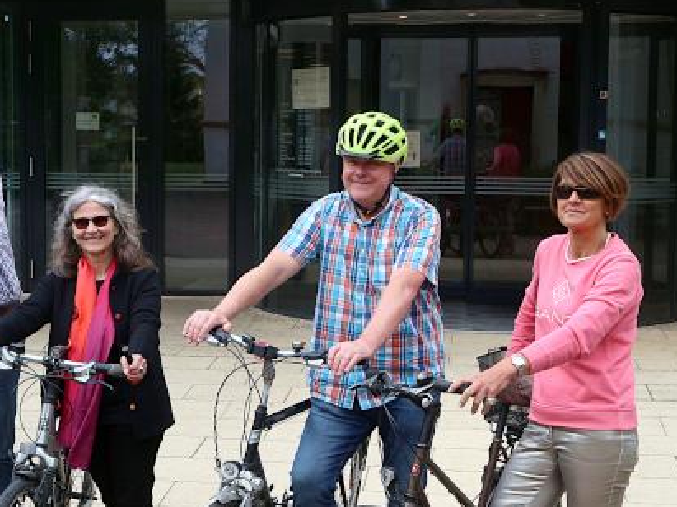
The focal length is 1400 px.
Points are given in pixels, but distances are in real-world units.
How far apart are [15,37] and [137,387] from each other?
8276mm

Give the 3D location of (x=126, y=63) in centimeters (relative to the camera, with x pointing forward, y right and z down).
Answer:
(1225, -186, -167)

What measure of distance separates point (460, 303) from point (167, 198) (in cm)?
273

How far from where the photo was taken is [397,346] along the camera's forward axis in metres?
4.45

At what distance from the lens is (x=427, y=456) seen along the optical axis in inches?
161

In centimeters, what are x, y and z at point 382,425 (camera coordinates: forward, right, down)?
(449, 14, 55)

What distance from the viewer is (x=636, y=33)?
1104cm

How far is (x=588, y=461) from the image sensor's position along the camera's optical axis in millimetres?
4034

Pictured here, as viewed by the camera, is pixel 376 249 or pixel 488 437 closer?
pixel 376 249

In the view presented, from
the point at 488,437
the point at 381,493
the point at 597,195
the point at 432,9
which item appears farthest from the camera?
the point at 432,9

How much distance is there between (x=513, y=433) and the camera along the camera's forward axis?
14.3 ft

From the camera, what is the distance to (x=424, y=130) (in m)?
11.6

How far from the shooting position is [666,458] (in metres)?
7.18

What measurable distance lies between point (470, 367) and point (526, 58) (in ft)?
10.2

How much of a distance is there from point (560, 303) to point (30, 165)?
29.0 ft

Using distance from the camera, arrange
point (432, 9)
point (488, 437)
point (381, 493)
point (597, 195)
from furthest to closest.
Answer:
1. point (432, 9)
2. point (488, 437)
3. point (381, 493)
4. point (597, 195)

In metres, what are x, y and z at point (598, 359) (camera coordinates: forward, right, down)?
(4.04, 0.73, 0.30)

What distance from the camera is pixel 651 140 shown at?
11273mm

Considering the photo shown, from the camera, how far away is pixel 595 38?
10741mm

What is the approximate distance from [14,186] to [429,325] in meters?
8.37

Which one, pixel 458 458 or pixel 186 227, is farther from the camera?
pixel 186 227

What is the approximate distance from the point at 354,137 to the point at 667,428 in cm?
413
